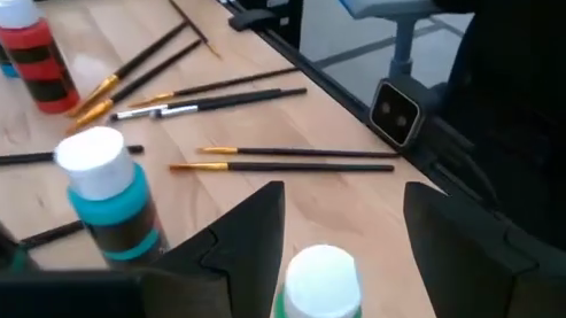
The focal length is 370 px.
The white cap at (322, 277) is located 32 millimeters from the end effector's fingertips.
